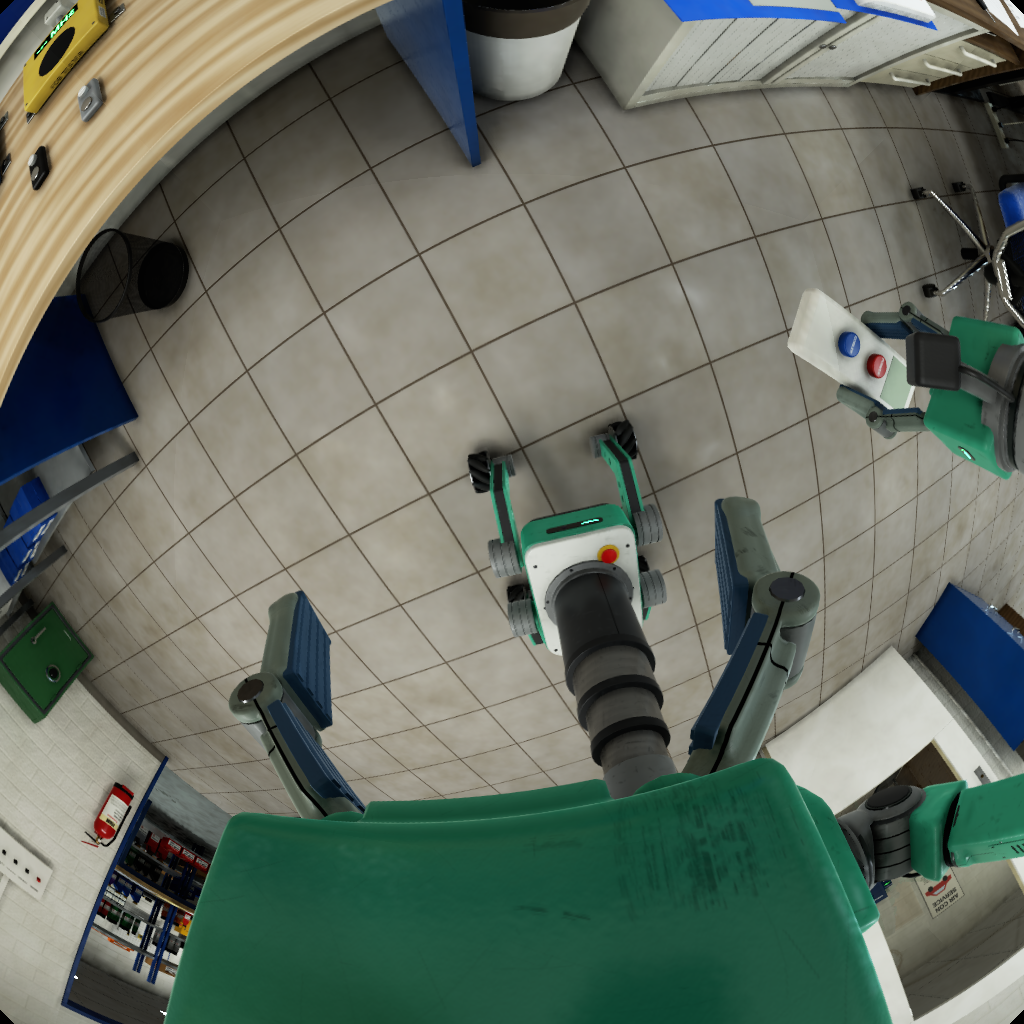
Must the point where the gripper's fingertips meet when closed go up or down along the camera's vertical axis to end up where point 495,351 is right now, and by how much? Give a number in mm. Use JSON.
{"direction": "up", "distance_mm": 439}

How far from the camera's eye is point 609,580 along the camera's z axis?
2.783 feet

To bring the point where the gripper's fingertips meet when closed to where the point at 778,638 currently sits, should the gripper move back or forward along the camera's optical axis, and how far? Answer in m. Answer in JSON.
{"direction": "back", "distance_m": 0.056}

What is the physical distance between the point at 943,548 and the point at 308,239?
2.976m

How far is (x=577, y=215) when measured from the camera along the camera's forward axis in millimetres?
919

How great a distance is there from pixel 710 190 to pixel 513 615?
1275 mm

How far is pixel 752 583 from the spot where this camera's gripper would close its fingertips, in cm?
6.9

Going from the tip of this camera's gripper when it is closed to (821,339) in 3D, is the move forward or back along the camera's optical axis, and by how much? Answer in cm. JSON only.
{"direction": "forward", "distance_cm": 9.3}

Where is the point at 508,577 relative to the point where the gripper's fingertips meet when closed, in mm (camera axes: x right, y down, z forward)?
(-10, 188, 1235)

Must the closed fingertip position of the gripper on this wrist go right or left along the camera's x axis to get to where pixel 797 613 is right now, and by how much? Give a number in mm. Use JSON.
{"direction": "right", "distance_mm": 56}

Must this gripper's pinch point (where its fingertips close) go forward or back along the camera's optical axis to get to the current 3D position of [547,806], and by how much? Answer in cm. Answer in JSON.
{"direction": "back", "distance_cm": 8.4}

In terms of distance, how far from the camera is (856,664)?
1.703m

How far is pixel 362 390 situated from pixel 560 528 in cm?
66.1

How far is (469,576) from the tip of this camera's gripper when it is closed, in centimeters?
125.2

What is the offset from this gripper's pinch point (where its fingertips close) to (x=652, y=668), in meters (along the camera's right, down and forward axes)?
(0.252, 0.259, 0.581)

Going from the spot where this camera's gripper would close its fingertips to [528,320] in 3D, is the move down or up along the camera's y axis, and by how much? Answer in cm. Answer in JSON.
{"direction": "up", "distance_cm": 51.5}

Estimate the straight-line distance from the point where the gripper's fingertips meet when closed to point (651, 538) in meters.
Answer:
0.862

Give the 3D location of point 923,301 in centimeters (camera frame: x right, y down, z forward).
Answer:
(155.3, -79.5, 94.8)

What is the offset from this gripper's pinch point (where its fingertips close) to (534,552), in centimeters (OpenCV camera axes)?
(4.7, 6.1, 74.0)

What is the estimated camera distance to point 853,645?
64.24 inches
